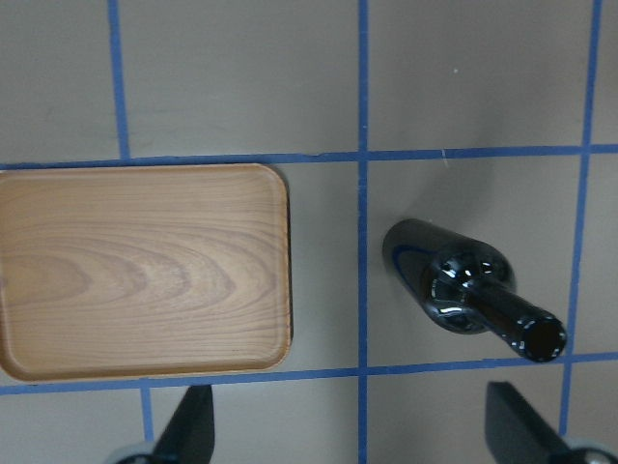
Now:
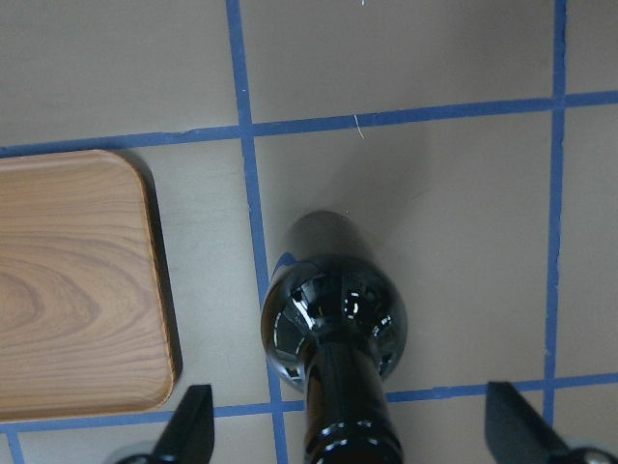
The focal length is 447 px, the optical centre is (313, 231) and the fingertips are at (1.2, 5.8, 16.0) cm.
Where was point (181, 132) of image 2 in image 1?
[314, 154]
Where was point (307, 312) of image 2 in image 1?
[456, 276]
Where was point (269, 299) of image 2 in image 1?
[426, 272]
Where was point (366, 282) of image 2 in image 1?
[491, 255]
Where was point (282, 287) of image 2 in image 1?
[432, 264]
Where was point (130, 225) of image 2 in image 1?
[269, 222]
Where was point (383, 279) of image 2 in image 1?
[498, 256]
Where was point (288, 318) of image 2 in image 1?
[442, 281]
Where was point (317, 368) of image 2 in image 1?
[484, 301]
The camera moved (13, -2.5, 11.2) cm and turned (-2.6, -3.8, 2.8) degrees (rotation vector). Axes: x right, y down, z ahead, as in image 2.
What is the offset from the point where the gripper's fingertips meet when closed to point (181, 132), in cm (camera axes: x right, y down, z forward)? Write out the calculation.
Match in image 1: (314, 154)
Lens distortion: small
Corrected for the turn = (314, 154) rotated by (2.6, 3.8, -2.8) degrees = (340, 132)
Parallax in x = 340 − 181 = 159 px
Pixels from centre = 340 − 313 = 27 px
Depth = (focal length × move right − pixels from centre × move ahead) ÷ parallax = (447 × 13 − 27 × 11.2) ÷ 159 = (5811 − 302.4) ÷ 159 = 5508.6 ÷ 159 = 34.6 cm
Right of the camera = (x − centre x) × depth ÷ focal length = (181 − 313) × 34.6 ÷ 447 = -10.2 cm
Down from the camera = (y − centre y) × depth ÷ focal length = (132 − 231) × 34.6 ÷ 447 = -7.7 cm
Offset = (right, down, depth) − fingertips = (-10.2, -7.7, 34.6) − (1.2, 5.8, 16.0) = (-11.4, -13.5, 18.6) cm
If I closed now, would that point be between the fingertips? no
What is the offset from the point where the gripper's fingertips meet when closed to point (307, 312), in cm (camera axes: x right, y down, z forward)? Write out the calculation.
Match in image 1: (456, 276)
Lens distortion: small
Corrected for the turn = (456, 276) rotated by (2.6, 3.8, -2.8) degrees = (491, 249)
Parallax in x = 491 − 307 = 184 px
Pixels from centre = 491 − 313 = 178 px
Depth = (focal length × move right − pixels from centre × move ahead) ÷ parallax = (447 × 13 − 178 × 11.2) ÷ 184 = (5811 − 1993.6) ÷ 184 = 3817.4 ÷ 184 = 20.7 cm
Right of the camera = (x − centre x) × depth ÷ focal length = (307 − 313) × 20.7 ÷ 447 = -0.3 cm
Down from the camera = (y − centre y) × depth ÷ focal length = (312 − 231) × 20.7 ÷ 447 = 3.8 cm
Offset = (right, down, depth) − fingertips = (-0.3, 3.8, 20.7) − (1.2, 5.8, 16.0) = (-1.5, -2.0, 4.7) cm
If I closed now, would that point be between the fingertips? no
